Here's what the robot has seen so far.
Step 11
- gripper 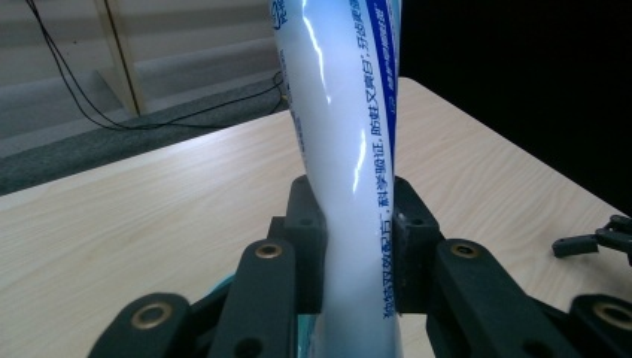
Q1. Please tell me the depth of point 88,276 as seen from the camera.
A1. 27.7 cm

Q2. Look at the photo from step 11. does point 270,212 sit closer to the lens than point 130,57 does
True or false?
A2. true

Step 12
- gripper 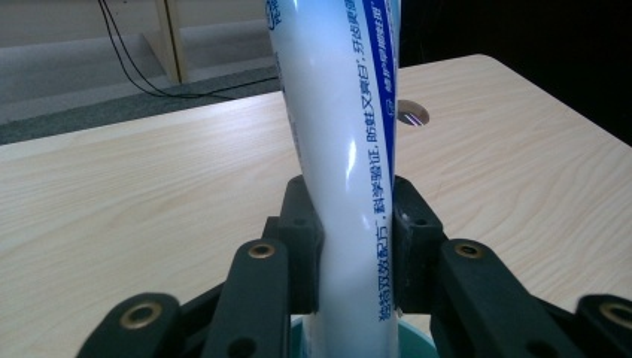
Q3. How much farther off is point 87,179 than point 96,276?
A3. 4.6 cm

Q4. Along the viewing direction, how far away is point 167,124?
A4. 31.1 cm

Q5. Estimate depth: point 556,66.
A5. 72.7 cm

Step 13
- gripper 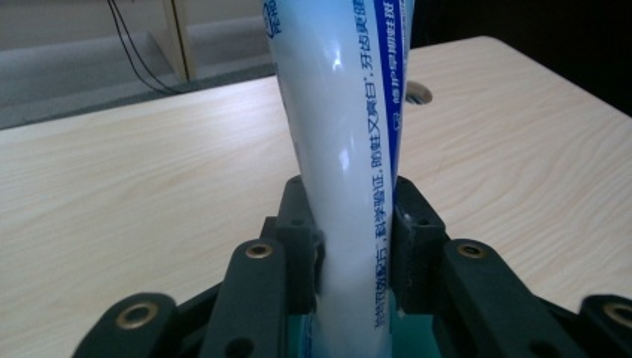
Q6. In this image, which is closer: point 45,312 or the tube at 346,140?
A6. the tube at 346,140

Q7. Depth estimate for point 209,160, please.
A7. 28.1 cm

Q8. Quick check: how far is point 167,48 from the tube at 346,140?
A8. 155.2 cm

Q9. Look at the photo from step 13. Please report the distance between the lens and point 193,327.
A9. 6.4 cm

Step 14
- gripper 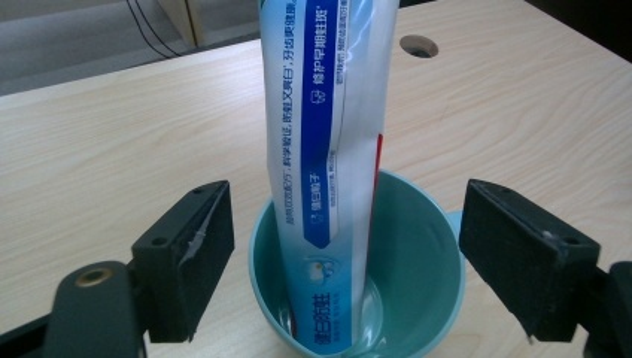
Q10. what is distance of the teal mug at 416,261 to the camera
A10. 17.3 cm

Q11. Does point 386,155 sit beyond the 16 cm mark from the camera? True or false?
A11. true

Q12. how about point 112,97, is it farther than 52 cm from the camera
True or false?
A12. false

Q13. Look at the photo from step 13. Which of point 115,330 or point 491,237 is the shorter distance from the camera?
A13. point 115,330

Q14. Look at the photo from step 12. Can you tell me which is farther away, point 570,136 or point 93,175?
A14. point 570,136

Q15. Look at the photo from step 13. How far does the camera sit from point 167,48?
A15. 137.7 cm

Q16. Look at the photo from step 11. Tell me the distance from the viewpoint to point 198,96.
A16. 159.4 cm

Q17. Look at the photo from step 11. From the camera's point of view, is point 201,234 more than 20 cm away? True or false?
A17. true

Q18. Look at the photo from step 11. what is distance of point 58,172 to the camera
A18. 114.9 cm

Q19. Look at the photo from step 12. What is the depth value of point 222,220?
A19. 25.3 cm

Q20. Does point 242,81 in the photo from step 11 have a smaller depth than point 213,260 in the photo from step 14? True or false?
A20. false

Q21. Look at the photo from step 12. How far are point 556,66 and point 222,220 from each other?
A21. 83.0 cm

